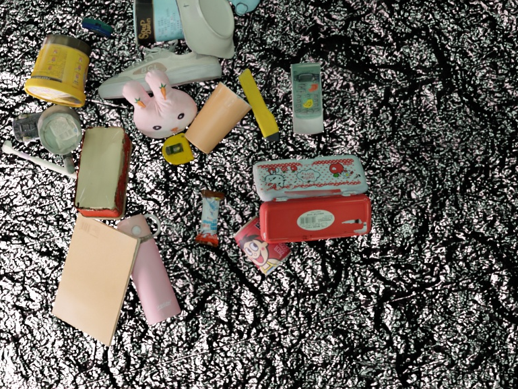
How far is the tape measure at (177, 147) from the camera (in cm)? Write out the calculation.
Opposite edges: (171, 135), (181, 164)
Actual span across the view ≈ 5.8 cm
Span in the image = √((181 - 171)² + (164 - 135)²) = 31 px
Focal length ≈ 620 px
Depth = focal length · actual span / span in the image = 620 · 5.8 / 31 = 116.0 cm
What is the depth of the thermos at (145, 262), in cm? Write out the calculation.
Opposite edges: (129, 217), (165, 320)
Actual span across the view ≈ 20.5 cm
Span in the image = √((165 - 129)² + (320 - 217)²) = 109 px
Depth = focal length · actual span / span in the image = 620 · 20.5 / 109 = 116.6 cm
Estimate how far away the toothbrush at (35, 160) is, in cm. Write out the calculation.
Opposite edges: (2, 144), (76, 173)
Actual span across the view ≈ 15.8 cm
Span in the image = √((76 - 2)² + (173 - 144)²) = 79 px
Depth = focal length · actual span / span in the image = 620 · 15.8 / 79 = 124.0 cm
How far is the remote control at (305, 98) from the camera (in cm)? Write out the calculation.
Opposite edges: (305, 63), (308, 134)
Actual span across the view ≈ 13.4 cm
Span in the image = √((308 - 305)² + (134 - 63)²) = 71 px
Depth = focal length · actual span / span in the image = 620 · 13.4 / 71 = 117.0 cm
